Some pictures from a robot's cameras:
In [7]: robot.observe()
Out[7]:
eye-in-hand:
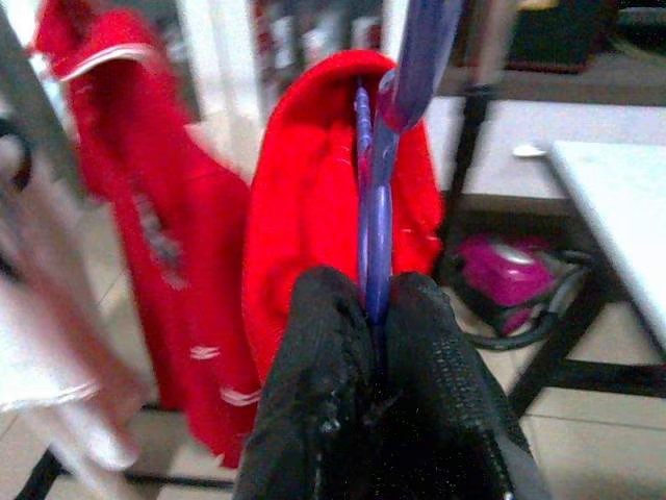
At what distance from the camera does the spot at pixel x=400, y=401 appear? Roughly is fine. 65 millimeters or so.
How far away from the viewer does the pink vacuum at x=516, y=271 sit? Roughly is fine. Looks like 958 millimeters.
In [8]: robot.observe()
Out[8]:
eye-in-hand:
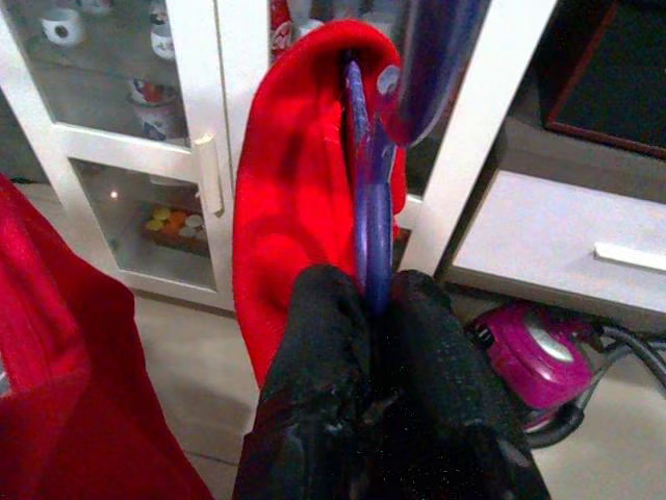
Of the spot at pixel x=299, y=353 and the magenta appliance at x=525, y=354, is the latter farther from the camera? yep
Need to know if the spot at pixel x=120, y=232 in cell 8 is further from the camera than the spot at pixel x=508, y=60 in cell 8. yep
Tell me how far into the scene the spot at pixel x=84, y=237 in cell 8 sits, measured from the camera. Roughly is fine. Somewhere near 882 millimeters.
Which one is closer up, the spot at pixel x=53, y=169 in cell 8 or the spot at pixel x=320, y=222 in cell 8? The spot at pixel x=320, y=222 in cell 8, it seems.
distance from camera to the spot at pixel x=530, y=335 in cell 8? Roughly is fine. 809 millimeters or so.
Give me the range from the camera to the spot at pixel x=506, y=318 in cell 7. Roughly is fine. Roughly 1009 millimeters.
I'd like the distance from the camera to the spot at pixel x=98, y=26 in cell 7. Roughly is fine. That's 283 millimeters.
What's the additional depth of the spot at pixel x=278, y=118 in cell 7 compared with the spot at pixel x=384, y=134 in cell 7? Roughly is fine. The spot at pixel x=278, y=118 in cell 7 is 51 millimeters farther back.
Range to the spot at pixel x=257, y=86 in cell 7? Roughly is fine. Looks like 856 millimeters.
